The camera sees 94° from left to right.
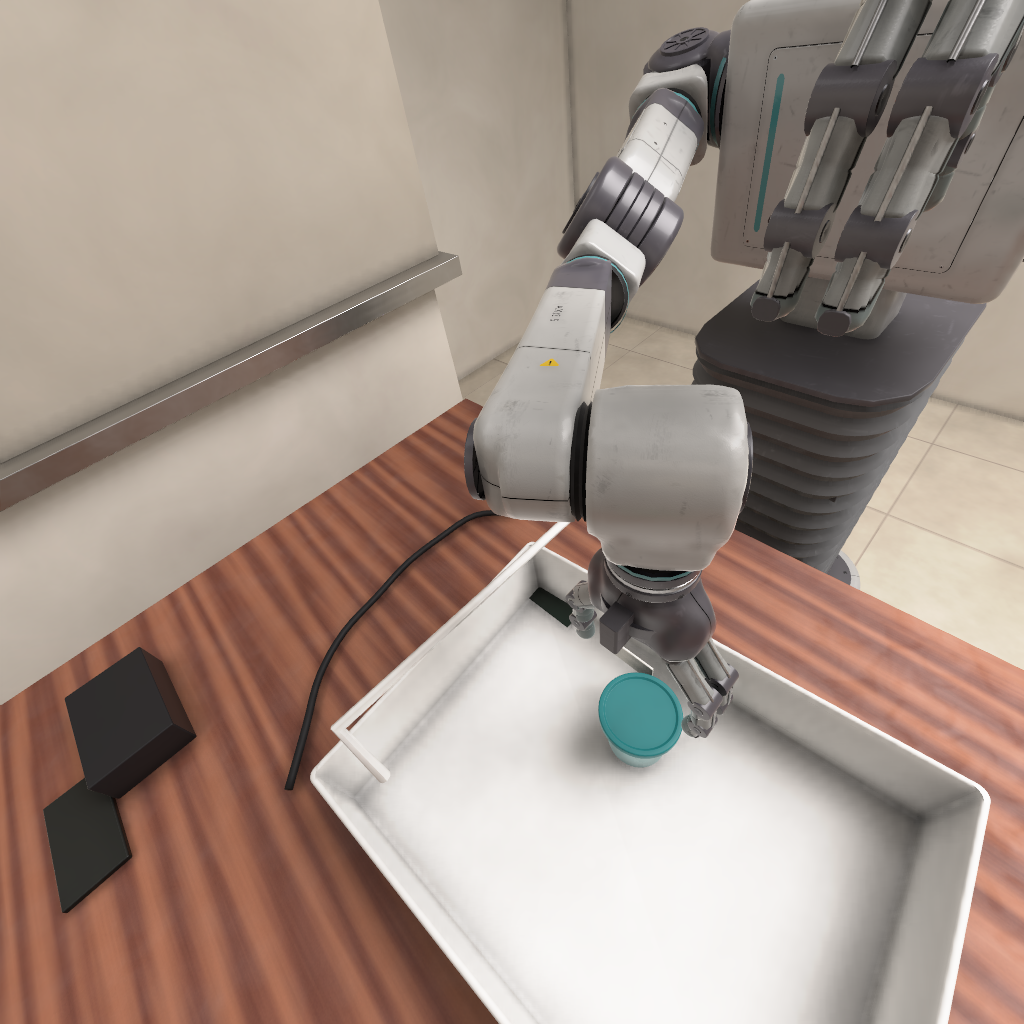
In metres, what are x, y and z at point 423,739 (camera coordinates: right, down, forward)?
(-0.108, 0.277, 0.575)

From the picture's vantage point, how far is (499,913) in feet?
1.49

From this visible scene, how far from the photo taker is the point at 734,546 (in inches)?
27.80

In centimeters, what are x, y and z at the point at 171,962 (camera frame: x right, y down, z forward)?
(-33.9, 44.8, 47.0)

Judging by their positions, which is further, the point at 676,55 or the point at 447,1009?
the point at 676,55

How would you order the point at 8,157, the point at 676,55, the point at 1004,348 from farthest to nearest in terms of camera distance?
1. the point at 1004,348
2. the point at 8,157
3. the point at 676,55

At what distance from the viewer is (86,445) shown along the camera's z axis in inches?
35.13

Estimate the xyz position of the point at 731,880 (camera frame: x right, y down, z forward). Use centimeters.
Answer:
(20.7, 34.8, 44.6)

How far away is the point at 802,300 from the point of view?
0.71 meters

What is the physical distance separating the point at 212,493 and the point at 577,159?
2.40m

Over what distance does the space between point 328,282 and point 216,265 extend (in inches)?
9.34

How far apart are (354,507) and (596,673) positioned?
0.54 metres

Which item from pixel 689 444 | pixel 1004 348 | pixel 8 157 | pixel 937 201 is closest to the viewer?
pixel 689 444

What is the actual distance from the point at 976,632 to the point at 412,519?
1.54 metres

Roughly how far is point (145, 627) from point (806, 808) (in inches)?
37.02

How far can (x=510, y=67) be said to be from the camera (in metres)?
1.98

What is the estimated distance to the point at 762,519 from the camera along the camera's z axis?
2.775 ft

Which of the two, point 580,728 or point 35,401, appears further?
point 35,401

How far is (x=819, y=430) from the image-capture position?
663mm

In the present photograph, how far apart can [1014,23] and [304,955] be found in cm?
73.1

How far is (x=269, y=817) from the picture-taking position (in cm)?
54.6

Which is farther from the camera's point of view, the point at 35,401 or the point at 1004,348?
the point at 1004,348

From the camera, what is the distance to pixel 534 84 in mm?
2095
